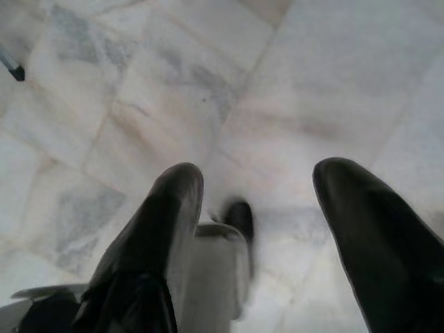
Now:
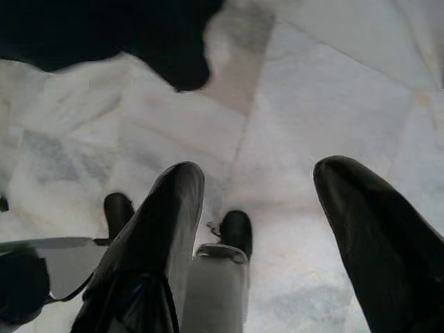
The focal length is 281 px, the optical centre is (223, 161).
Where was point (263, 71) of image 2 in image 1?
out of view
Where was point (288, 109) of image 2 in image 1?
[316, 29]
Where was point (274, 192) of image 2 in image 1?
[284, 107]
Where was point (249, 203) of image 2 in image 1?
[258, 114]
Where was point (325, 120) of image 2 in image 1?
[350, 46]
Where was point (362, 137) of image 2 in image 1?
[383, 70]
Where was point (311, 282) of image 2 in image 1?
[300, 201]
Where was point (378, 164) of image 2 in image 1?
[392, 99]
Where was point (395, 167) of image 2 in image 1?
[408, 106]
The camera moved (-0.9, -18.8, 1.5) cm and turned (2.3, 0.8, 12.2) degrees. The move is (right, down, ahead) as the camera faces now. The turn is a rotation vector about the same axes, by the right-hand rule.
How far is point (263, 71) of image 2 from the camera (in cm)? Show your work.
Same point in image 1: out of view, so can't triangulate
Estimated depth ≈ 62.2 cm
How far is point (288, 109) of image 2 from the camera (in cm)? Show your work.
Same point in image 1: (316, 29)
Lens distortion: small
Without the rotation = (316, 29) rotated by (-2.3, -0.8, -12.2) degrees = (282, 27)
Shift in y = 27 - 109 = -82 px
Pixels from centre = 27 - 161 = -134 px
Depth = (focal length · move down - pixels from centre · move ahead) / shift = (281 · (-18.8) - (-134) · 1.5) / (-82) = (-5282.8 - (-201)) / (-82) = -5081.8 / (-82) = 62.0 cm
